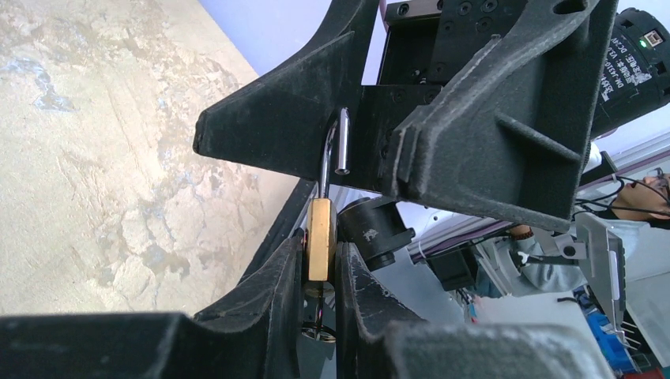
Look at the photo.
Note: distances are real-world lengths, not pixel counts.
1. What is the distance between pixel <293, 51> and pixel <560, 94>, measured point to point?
58.8 cm
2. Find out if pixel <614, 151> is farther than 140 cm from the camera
no
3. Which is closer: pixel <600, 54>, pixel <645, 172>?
pixel <600, 54>
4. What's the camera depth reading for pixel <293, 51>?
63.0 cm
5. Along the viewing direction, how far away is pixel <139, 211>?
32.6 cm
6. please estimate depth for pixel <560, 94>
11.3 cm
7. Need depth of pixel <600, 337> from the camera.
230.1 cm
